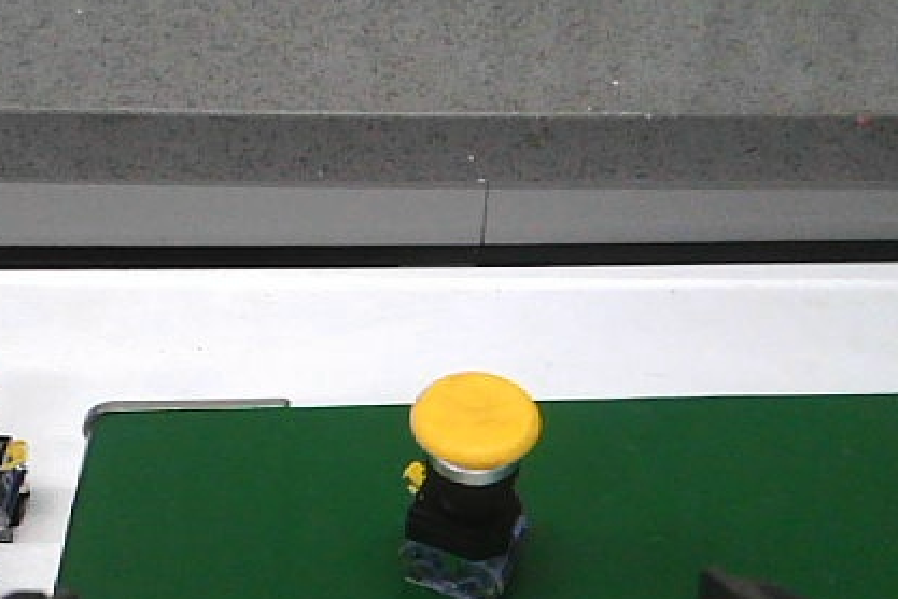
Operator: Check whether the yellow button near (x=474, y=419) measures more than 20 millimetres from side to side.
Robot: Yes.
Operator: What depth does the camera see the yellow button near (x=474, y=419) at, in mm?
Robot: 312
